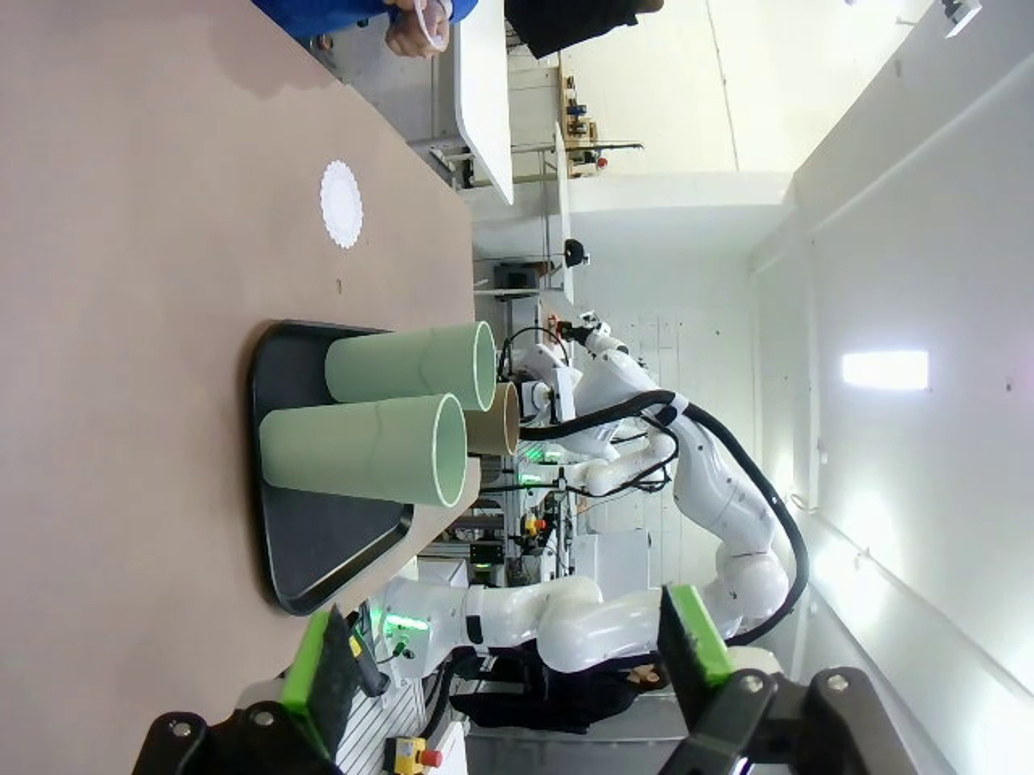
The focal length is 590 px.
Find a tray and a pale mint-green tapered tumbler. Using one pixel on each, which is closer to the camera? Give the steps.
Tray: at (317, 540), depth ≈ 53.3 cm
Pale mint-green tapered tumbler: at (399, 448), depth ≈ 40.7 cm
Compare the depths: 40.7 < 53.3
Answer: pale mint-green tapered tumbler
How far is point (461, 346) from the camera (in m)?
0.521
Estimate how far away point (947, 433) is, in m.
2.247
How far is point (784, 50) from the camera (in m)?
3.676
